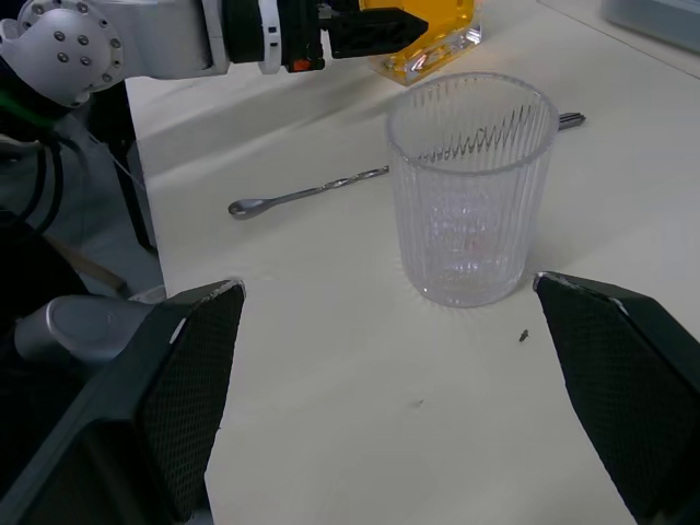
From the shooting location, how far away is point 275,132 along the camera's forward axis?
0.349m

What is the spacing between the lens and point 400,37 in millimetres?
312

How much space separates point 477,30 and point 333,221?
238 mm

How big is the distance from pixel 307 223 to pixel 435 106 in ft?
0.377

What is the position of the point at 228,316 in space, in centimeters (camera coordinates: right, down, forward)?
(-2.5, 1.2, 8.9)

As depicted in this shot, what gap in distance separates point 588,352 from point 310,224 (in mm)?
214

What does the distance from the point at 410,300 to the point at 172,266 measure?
15.3 centimetres

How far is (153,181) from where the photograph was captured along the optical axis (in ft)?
1.096

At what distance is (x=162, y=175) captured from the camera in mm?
338

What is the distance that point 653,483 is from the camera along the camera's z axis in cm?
6.6

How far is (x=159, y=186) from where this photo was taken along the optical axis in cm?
32.9

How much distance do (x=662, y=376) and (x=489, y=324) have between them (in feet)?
0.521

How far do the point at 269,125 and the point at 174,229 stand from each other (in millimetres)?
121

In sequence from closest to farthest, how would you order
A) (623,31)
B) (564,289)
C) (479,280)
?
(564,289) < (479,280) < (623,31)

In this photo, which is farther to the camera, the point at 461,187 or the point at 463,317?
the point at 463,317

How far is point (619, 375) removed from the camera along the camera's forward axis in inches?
2.86

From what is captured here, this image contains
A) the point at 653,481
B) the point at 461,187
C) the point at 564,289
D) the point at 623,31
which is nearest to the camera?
the point at 653,481

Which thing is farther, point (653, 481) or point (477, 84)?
point (477, 84)

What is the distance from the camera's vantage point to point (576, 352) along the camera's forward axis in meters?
0.087

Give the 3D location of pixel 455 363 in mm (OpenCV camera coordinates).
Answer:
(51, 51, 208)

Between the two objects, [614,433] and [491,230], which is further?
[491,230]

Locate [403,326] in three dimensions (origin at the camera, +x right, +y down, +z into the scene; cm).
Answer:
(2.8, 3.6, 22.6)

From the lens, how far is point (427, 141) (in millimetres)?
211
